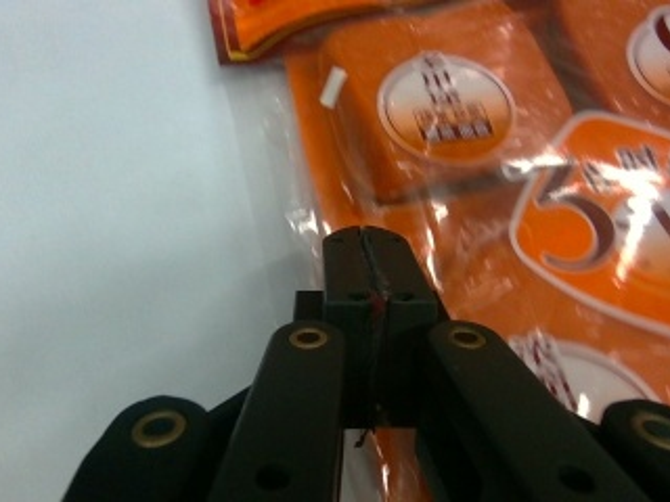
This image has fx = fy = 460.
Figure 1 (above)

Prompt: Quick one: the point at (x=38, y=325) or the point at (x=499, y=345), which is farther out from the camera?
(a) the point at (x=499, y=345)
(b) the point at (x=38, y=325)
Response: b

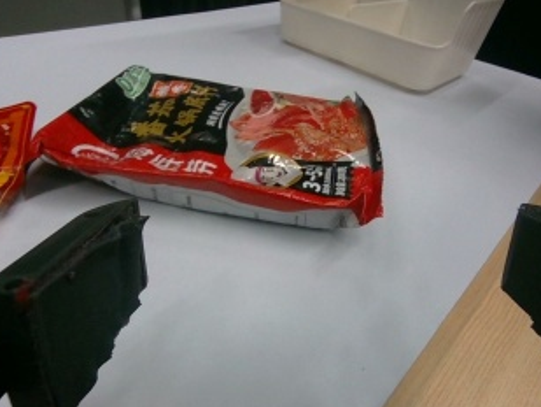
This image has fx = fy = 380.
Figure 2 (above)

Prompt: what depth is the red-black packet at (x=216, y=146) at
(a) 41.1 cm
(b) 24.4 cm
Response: b

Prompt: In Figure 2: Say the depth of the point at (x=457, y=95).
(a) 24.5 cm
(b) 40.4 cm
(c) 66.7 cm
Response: b

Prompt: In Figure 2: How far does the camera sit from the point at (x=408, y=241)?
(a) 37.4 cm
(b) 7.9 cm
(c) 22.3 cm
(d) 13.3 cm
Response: c

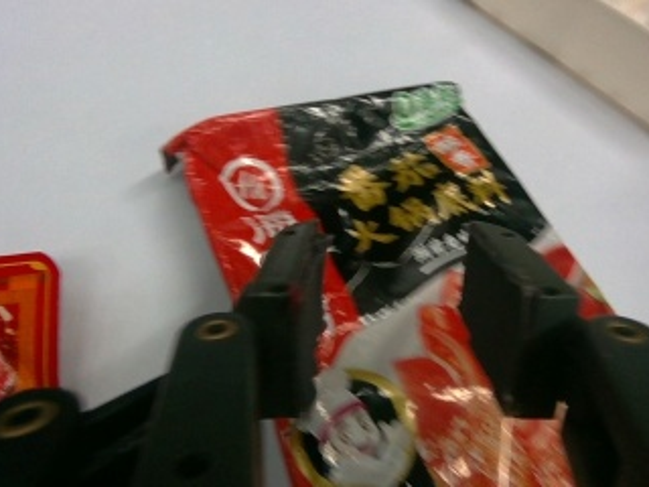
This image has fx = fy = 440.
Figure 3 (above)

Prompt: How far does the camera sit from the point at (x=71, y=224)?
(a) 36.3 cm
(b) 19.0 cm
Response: b

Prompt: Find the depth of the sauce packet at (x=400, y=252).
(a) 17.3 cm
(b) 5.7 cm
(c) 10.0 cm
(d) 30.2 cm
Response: a

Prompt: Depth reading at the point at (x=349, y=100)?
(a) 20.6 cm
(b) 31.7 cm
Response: a

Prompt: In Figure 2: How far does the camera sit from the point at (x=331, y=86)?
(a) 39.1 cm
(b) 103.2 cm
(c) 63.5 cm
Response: a

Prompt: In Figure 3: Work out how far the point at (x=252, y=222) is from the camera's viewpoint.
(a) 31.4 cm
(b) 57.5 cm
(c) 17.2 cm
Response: c

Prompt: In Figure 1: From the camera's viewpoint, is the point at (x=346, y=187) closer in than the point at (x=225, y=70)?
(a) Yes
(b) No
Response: a

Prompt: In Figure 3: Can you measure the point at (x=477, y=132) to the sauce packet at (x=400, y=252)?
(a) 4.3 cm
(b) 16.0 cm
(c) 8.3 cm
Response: c

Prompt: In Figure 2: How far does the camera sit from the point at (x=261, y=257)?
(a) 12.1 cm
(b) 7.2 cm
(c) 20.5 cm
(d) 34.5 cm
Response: c

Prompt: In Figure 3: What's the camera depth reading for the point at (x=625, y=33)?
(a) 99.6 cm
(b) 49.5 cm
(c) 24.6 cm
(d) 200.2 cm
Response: c

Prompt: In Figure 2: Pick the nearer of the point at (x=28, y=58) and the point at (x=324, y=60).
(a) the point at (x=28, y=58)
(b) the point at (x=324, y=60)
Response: a

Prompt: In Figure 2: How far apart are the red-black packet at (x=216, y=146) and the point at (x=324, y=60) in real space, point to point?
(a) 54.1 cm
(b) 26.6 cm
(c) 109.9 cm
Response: b

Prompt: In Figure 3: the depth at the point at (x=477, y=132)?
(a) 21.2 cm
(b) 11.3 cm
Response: a

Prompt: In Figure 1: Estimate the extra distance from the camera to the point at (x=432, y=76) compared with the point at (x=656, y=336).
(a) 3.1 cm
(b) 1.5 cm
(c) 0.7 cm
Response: a

